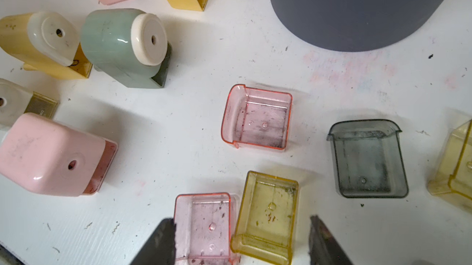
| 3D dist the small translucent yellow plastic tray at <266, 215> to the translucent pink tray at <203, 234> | 63 mm |
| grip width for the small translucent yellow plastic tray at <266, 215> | 49 mm |
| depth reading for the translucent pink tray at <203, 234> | 230 mm |
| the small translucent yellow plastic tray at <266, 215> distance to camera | 221 mm |
